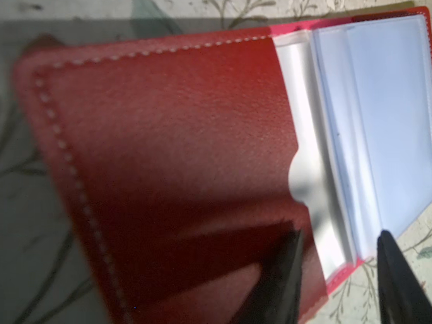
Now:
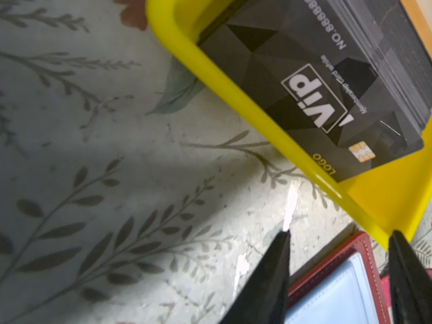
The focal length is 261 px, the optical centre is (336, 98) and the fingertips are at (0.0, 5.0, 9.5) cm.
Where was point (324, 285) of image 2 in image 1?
[388, 20]
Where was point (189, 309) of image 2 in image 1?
out of view
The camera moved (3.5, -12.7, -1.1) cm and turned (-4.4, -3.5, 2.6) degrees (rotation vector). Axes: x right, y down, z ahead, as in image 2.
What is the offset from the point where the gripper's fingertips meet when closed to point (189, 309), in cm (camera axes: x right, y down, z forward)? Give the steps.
Same point in image 1: out of view, so can't triangulate
Estimated depth ≈ 10.2 cm
Right of the camera ≈ -5.8 cm
Down from the camera ≈ 7.8 cm
Offset = (right, down, depth) - fingertips = (-5.8, 7.8, 10.2) - (0.0, 5.0, 9.5) = (-5.8, 2.8, 0.7) cm
If I closed now, would that point be between the fingertips? no
